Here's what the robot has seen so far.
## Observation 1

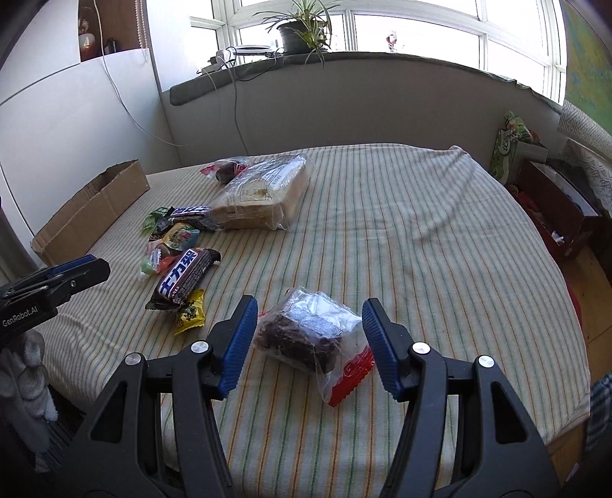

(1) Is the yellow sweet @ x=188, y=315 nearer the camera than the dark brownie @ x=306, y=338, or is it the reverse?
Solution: dark brownie
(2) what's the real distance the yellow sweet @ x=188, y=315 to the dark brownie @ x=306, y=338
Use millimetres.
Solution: 97
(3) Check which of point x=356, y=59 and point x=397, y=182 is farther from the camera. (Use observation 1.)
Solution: point x=356, y=59
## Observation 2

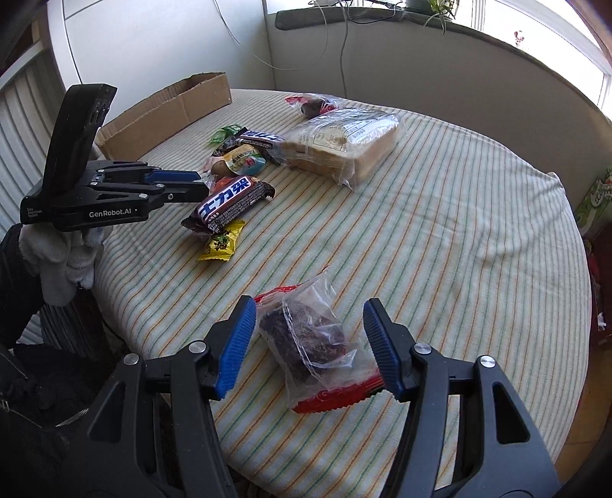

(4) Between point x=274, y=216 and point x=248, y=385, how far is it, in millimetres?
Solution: 126
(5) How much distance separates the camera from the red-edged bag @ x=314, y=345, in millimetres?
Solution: 101
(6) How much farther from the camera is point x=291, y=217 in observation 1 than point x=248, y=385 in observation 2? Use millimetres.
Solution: 118
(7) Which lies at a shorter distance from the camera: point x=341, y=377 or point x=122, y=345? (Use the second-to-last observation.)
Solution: point x=341, y=377
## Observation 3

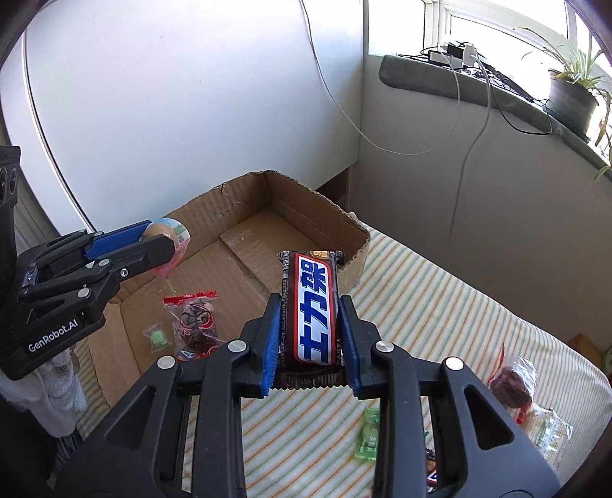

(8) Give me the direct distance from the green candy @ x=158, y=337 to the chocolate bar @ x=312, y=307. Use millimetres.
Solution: 168
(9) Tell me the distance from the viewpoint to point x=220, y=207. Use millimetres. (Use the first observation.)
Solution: 219
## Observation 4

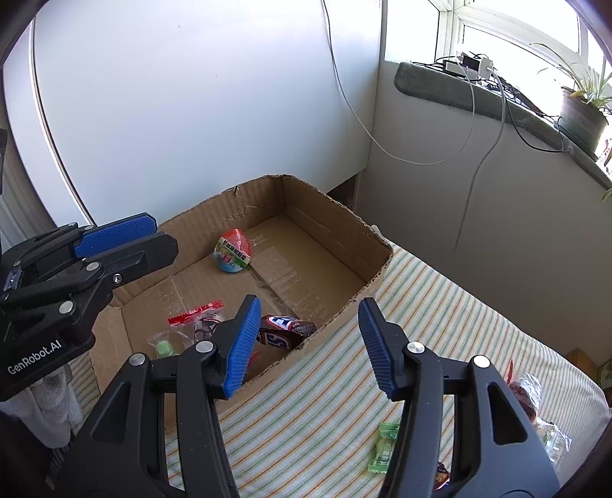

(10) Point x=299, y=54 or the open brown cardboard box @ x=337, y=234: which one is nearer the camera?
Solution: open brown cardboard box @ x=337, y=234
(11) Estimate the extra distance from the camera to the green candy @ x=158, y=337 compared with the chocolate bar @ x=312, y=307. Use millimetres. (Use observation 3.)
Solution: 71
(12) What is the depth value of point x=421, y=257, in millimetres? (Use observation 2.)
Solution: 151
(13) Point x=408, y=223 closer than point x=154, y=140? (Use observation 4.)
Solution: no
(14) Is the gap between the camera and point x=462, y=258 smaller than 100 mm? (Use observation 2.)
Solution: no
